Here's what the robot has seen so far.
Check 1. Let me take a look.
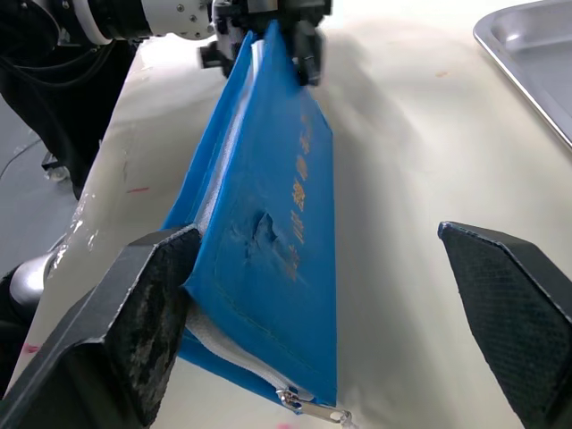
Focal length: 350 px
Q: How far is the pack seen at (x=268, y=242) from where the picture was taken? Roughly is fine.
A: around 12 cm
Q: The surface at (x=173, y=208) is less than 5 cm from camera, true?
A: no
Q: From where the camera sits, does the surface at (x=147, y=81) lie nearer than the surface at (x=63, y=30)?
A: no
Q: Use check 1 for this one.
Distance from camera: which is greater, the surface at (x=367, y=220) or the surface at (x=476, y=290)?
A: the surface at (x=367, y=220)
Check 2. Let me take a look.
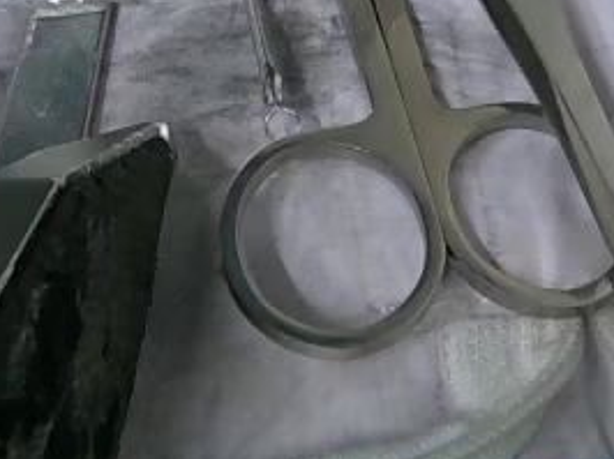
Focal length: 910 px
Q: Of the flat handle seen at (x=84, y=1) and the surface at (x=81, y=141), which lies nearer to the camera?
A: the surface at (x=81, y=141)
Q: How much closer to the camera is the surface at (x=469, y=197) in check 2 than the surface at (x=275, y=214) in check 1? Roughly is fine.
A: 3 cm
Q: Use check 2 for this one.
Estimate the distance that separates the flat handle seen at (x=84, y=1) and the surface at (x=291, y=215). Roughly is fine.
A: around 4 cm
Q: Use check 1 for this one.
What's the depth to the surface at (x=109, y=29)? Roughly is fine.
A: around 28 cm
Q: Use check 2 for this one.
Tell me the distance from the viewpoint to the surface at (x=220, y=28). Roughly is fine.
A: around 11 cm
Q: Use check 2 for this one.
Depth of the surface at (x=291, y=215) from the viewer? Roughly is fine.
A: around 10 cm
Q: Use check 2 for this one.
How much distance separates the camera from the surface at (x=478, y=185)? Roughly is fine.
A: around 10 cm
